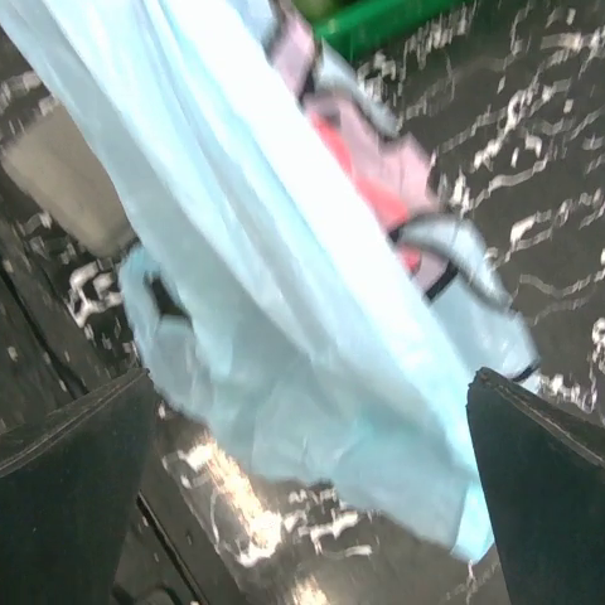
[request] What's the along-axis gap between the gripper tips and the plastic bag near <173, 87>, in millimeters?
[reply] 61 mm
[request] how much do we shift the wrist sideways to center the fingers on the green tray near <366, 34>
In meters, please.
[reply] 0.048 m right
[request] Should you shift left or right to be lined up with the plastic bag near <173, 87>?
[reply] Left
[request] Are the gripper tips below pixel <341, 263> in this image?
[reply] Yes
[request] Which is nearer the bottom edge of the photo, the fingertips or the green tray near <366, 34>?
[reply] The fingertips
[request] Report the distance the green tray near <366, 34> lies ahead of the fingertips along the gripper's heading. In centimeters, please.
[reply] 39.1 cm
